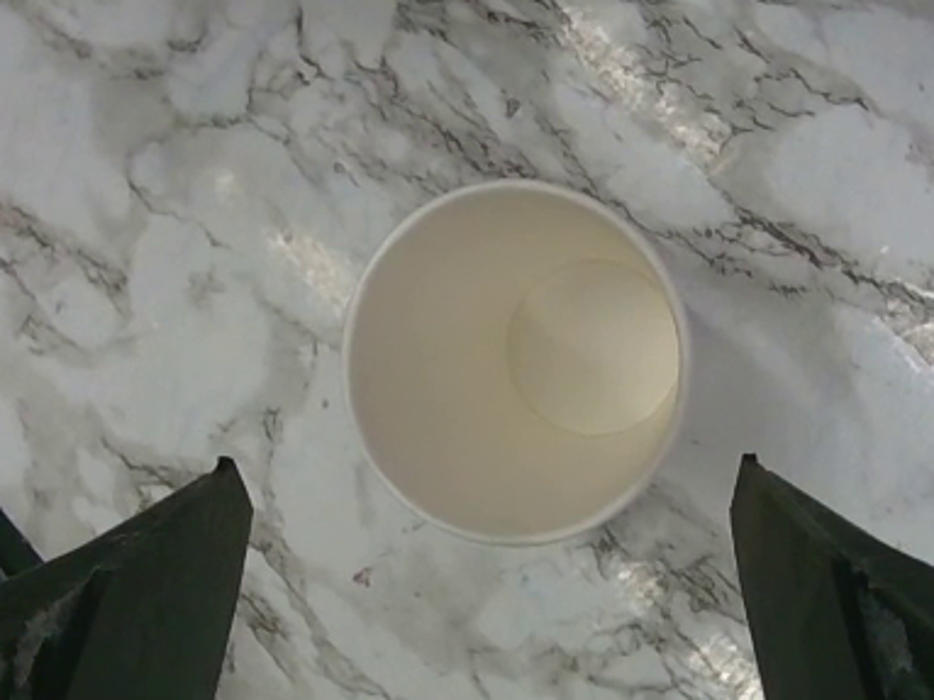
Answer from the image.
* **gripper tip distance to the cup at pixel x=515, y=320:** 7.9 inches
